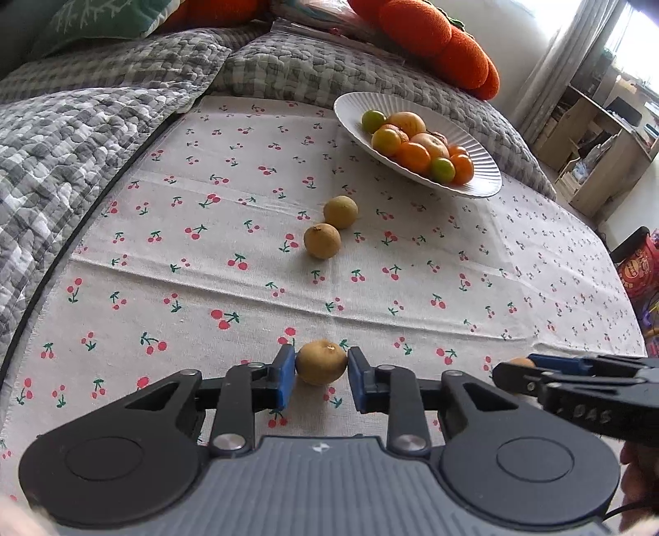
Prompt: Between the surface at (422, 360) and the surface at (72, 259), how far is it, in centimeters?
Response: 26.0cm

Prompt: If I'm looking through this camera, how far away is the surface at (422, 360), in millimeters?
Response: 195mm

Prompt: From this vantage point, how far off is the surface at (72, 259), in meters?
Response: 0.169m

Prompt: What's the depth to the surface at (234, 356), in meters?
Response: 0.169m

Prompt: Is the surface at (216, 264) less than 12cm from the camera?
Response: No

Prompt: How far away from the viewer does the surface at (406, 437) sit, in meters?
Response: 0.062m

